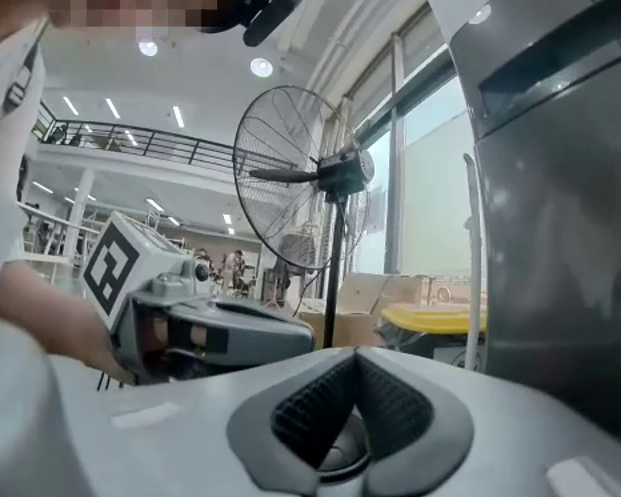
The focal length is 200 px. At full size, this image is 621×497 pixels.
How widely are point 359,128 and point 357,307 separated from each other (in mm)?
2392

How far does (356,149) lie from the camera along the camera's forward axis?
2.110 feet

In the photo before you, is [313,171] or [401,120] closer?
[313,171]

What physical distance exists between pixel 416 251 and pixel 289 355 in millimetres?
1477

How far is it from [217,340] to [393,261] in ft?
5.22

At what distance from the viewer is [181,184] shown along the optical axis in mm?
4465

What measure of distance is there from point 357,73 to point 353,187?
12.887 feet

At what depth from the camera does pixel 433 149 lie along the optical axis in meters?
1.32

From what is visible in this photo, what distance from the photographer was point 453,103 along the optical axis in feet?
3.71

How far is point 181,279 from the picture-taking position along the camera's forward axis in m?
0.16

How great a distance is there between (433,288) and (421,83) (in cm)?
185.9

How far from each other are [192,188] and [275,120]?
4.95 metres

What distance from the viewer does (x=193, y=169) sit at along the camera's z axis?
14.781ft

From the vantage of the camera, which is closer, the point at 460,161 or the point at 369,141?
the point at 460,161

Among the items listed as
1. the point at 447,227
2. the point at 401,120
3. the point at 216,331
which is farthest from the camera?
the point at 401,120

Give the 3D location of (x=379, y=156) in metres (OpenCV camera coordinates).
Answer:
(0.745, -1.059, 2.086)

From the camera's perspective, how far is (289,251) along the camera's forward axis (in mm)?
723

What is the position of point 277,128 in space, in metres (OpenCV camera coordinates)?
(-0.125, -0.409, 0.650)

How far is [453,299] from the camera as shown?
0.90 meters

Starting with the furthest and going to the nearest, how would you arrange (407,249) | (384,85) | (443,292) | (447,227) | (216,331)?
(384,85) > (407,249) > (447,227) > (443,292) > (216,331)

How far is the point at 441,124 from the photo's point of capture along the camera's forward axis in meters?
1.25

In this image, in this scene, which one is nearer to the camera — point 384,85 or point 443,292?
point 443,292

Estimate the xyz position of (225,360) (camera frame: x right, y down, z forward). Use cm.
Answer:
(-5.8, 7.2, 12.2)
